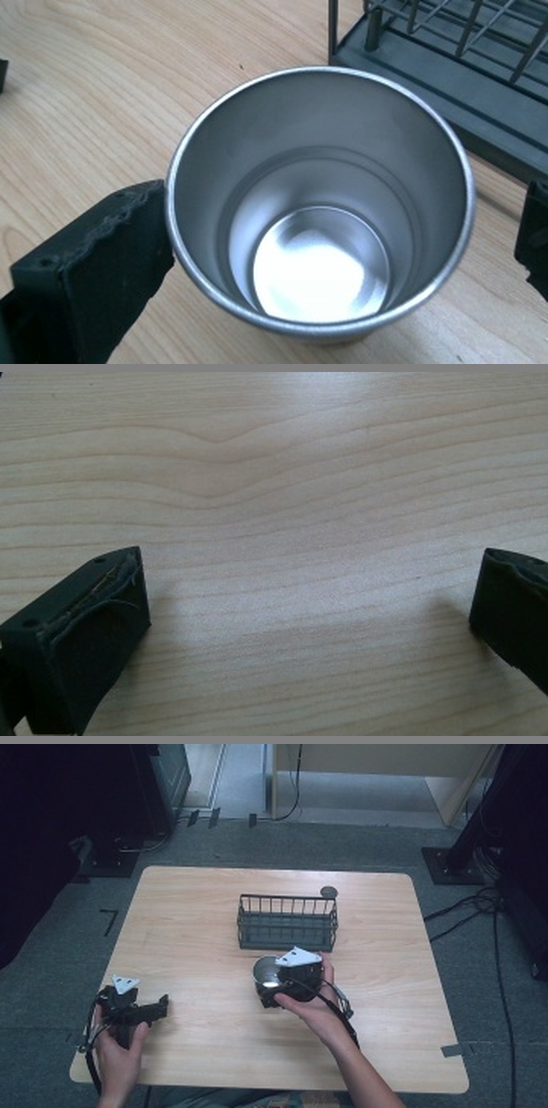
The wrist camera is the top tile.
From where the picture was taken, the steel cup at column 319, row 200 is about 6.1 inches away.
To fit around the steel cup at column 319, row 200, the fingers should spread 2.8 inches.
